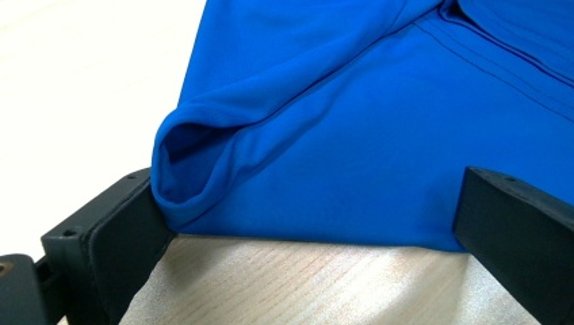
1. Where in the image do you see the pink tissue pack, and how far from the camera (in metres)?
I don't see the pink tissue pack anywhere in the frame.
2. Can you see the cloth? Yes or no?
Yes.
